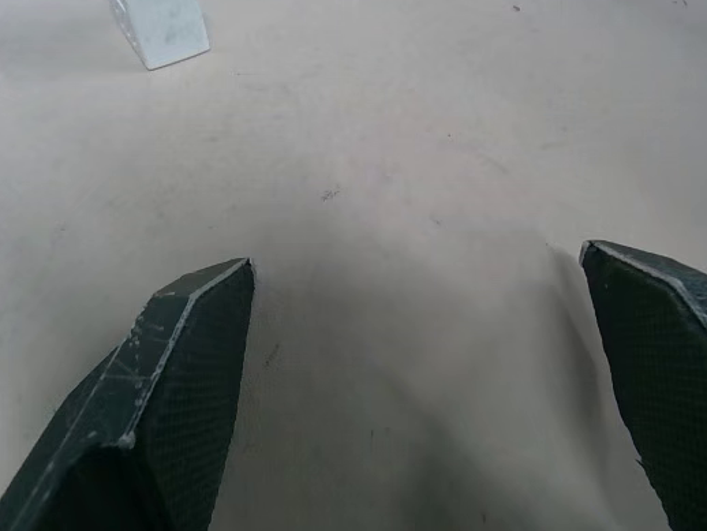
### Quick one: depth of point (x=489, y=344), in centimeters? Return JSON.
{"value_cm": 10.1}

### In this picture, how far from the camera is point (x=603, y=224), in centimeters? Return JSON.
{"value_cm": 11.8}

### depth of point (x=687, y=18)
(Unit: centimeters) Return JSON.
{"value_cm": 16.3}

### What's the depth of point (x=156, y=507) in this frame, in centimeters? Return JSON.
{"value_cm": 6.3}

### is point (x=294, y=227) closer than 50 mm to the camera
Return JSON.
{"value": false}

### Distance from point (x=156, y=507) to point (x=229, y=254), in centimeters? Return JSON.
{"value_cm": 5.7}

